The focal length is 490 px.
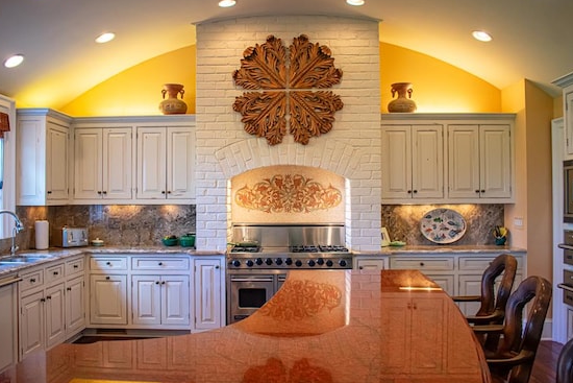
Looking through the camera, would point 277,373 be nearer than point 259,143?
Yes

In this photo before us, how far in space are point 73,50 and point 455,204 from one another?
439cm

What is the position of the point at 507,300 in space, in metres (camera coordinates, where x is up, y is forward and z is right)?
(-0.59, 2.71, 1.21)

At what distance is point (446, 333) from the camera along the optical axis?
6.61 feet

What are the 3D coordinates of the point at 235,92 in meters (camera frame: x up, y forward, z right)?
(1.07, 5.24, -0.55)

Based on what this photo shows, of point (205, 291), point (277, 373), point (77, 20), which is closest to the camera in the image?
point (277, 373)

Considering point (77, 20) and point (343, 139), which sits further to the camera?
point (343, 139)

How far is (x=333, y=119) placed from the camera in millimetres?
5214

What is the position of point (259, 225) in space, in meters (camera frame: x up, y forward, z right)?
(-0.40, 5.70, -0.31)

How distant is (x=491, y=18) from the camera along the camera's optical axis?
4.39 m

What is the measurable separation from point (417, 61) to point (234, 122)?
237 centimetres

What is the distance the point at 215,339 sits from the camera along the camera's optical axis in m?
1.85

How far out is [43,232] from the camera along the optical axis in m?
5.26

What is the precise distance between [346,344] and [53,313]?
3748mm

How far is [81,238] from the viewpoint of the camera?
18.1 feet

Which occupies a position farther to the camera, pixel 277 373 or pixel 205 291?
pixel 205 291

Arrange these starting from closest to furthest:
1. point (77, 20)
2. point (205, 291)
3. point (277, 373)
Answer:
1. point (277, 373)
2. point (77, 20)
3. point (205, 291)

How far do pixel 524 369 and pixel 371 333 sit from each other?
77 cm

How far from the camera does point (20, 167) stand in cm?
504

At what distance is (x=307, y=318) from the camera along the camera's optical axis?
2188 mm

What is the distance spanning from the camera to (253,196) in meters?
5.74

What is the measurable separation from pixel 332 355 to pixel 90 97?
5.28m

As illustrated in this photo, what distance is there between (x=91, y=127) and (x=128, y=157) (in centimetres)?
56
